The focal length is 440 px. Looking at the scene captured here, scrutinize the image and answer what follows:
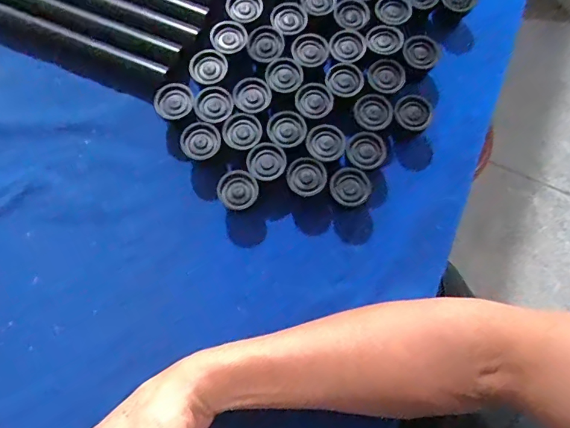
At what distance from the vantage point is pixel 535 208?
114.8cm

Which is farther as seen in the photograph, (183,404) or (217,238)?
(217,238)

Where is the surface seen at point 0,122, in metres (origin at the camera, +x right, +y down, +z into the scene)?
(-0.275, -0.089, 0.424)

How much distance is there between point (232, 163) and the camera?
15.42 inches

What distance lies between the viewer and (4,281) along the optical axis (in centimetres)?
38.7

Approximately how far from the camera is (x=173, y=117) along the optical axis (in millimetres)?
404

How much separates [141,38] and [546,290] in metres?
1.136

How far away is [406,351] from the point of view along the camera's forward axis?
0.316 m

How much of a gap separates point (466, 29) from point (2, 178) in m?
0.468

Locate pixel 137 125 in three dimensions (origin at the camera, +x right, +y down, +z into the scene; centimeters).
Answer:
(-14.4, -8.6, 42.6)

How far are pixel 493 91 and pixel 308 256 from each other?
22.2 centimetres

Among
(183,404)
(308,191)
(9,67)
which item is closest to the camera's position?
(183,404)

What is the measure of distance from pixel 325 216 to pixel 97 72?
0.263 metres

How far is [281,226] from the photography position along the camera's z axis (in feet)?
1.324

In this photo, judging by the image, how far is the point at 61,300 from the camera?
15.39 inches

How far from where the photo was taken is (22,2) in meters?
0.435

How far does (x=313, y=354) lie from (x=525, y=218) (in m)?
1.034

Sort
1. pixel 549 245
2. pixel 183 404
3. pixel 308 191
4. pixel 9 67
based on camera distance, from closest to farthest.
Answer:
1. pixel 183 404
2. pixel 308 191
3. pixel 9 67
4. pixel 549 245

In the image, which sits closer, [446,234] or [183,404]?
[183,404]

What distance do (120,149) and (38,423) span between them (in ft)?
0.815

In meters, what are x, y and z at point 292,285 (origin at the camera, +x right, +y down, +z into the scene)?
(0.007, 0.064, 0.394)

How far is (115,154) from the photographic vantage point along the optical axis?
1.382 feet

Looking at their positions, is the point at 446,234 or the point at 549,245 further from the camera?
the point at 549,245
